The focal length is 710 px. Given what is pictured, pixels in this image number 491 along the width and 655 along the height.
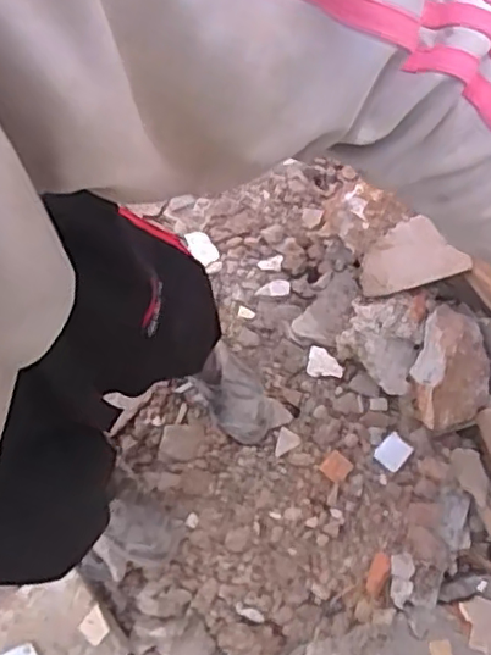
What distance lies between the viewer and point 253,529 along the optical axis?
1.35m

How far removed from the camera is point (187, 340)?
3.020 feet

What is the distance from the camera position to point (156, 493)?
54.87 inches

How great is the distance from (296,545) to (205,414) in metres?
0.29

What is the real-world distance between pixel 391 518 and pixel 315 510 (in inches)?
5.44

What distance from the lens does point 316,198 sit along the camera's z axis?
58.06 inches

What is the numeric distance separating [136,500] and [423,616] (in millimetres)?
541

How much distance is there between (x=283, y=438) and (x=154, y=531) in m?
0.28

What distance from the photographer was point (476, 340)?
49.91 inches

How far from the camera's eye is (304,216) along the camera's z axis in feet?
4.82

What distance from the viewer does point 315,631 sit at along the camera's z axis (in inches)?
51.35

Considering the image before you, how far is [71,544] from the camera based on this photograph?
913 millimetres

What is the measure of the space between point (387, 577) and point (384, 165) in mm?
1129

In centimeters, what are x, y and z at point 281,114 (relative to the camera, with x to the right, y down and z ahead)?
(1.4, -7.9, 25.6)

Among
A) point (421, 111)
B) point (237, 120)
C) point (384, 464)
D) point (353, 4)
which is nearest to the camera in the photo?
point (353, 4)

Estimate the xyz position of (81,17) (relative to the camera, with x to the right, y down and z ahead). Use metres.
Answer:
(-0.043, -0.083, 0.188)

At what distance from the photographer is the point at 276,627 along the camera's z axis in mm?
1305

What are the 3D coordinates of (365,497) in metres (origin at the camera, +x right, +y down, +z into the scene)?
(0.227, 0.306, 1.320)

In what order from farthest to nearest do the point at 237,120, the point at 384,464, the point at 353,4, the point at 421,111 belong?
the point at 384,464
the point at 421,111
the point at 237,120
the point at 353,4

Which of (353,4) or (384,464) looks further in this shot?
(384,464)

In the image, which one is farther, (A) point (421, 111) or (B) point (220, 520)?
(B) point (220, 520)

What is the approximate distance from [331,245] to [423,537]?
0.57 metres
